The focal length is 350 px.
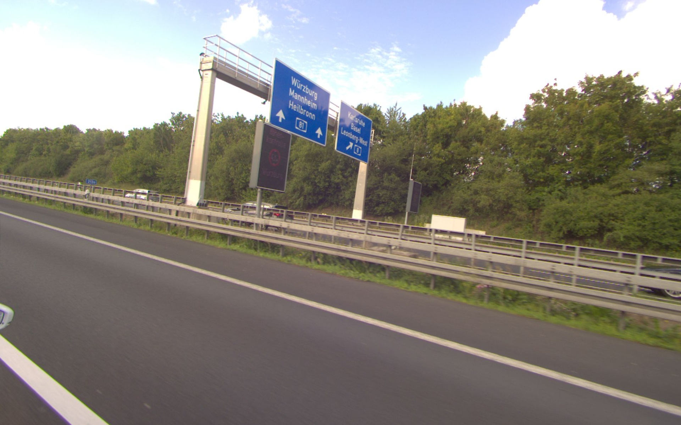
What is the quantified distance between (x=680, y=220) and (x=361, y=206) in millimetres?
21242

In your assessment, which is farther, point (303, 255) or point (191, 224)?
point (191, 224)

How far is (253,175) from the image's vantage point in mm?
13580

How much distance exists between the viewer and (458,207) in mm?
30563

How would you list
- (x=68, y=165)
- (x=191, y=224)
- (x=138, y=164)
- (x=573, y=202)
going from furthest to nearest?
(x=68, y=165), (x=138, y=164), (x=573, y=202), (x=191, y=224)

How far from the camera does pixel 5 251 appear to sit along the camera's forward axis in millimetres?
7174

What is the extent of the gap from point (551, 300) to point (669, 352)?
2.16 m

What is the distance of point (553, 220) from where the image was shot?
24.9 m

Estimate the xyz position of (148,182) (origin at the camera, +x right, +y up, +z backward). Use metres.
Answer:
(-29.51, 5.83, -53.19)

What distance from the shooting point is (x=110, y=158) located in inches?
2578

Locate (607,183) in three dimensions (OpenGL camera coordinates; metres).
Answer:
(19.50, 2.75, -25.74)

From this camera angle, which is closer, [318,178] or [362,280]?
[362,280]

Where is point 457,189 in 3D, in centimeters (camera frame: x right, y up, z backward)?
(1044, 284, -3158)

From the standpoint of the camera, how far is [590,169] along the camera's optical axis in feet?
86.4

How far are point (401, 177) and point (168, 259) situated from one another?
27507mm

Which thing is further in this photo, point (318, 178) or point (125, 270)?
point (318, 178)

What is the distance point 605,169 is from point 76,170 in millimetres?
80053

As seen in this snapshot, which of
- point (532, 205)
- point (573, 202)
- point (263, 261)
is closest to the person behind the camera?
point (263, 261)

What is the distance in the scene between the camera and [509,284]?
8057 millimetres

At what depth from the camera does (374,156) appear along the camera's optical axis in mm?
32970

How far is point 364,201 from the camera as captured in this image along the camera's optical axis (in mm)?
30095

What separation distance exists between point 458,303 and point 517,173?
23.6 meters

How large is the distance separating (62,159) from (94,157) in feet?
35.7
